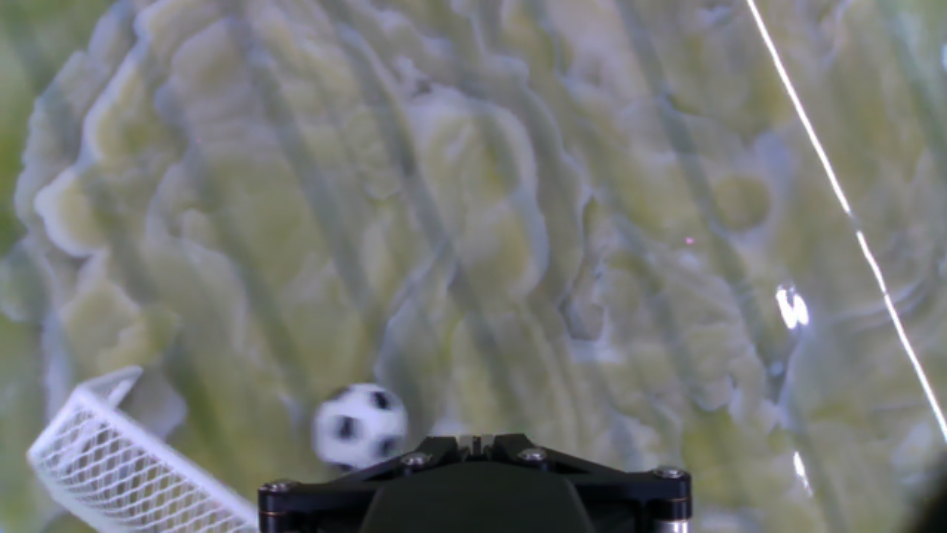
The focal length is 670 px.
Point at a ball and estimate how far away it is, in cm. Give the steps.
Position in the image: (360, 424)
Edge pixels: (314, 427), (406, 427)
Size in pixels = 406 − 314 = 92 px
True size ≈ 3.9 cm
Depth = focal length × true size ÷ size in pixels = 670 × 3.9 ÷ 92 = 28.4 cm
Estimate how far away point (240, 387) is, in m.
0.282
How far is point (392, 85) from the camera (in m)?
0.286
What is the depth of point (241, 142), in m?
0.279
